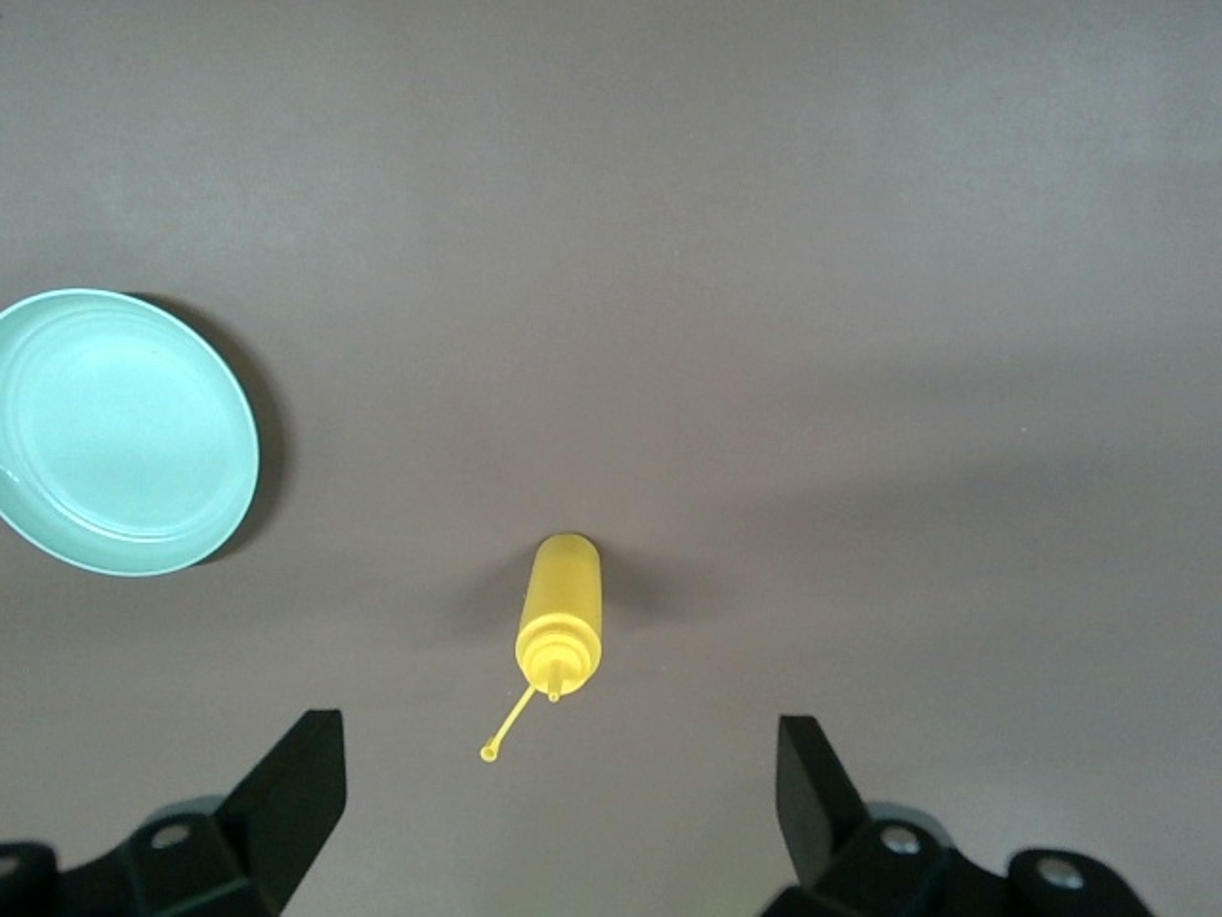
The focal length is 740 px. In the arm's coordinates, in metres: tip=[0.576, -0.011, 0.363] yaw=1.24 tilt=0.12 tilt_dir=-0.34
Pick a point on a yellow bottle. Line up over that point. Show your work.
Yellow bottle: pixel (560, 610)
Where the gripper would land: (594, 425)
Gap right in the picture ~ -0.019 m
Gap up in the picture ~ -0.080 m
Picture right, in the arm's axes = (cos(yaw), sin(yaw)) = (cos(1.24), sin(1.24)) = (0.325, 0.946)
Picture up, in the arm's axes = (-sin(yaw), cos(yaw)) = (-0.946, 0.325)
Move = gap right * picture right + gap up * picture up = -0.019 * (0.325, 0.946) + (-0.080) * (-0.946, 0.325) = (0.070, -0.044) m
New position = tip + move = (0.576, -0.011) + (0.070, -0.044) = (0.646, -0.055) m
Length of the move = sqrt(0.070**2 + (-0.044)**2) = 0.083 m
Lined up before moving (within 0.02 m)? 0.083 >= 0.02, so no
